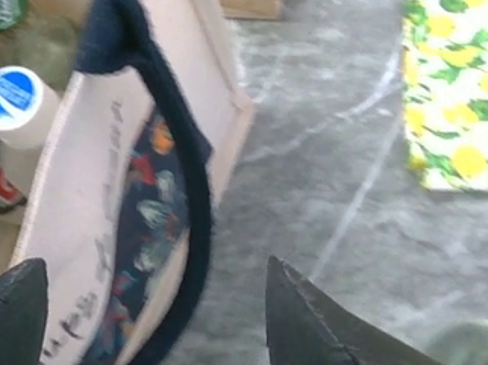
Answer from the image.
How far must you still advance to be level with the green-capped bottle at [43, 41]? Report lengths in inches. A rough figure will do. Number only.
8
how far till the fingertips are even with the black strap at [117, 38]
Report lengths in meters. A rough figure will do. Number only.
0.08
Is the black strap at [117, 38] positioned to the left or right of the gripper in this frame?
left
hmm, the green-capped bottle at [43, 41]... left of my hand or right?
left
